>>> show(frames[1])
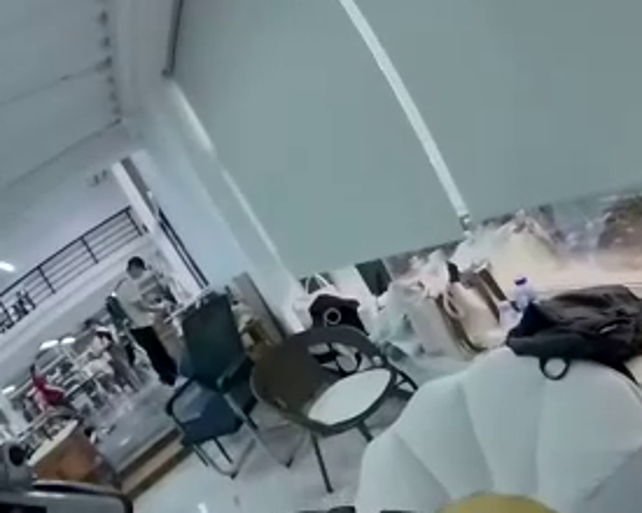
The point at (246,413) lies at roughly 1.73 m from the camera.
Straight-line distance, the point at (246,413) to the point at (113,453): 2.48 m.
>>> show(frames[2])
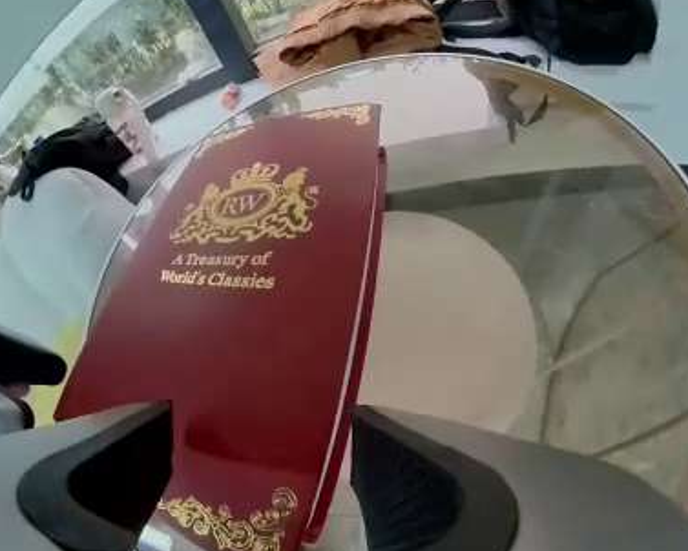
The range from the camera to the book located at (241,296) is 0.11 m.
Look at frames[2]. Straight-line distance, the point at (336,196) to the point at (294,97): 0.36 m.
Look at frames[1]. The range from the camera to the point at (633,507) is 0.37 m.
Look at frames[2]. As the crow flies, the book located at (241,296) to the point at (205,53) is 0.98 m.
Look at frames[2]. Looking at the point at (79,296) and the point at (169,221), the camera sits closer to the point at (169,221).
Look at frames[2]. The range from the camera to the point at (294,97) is 0.39 m.
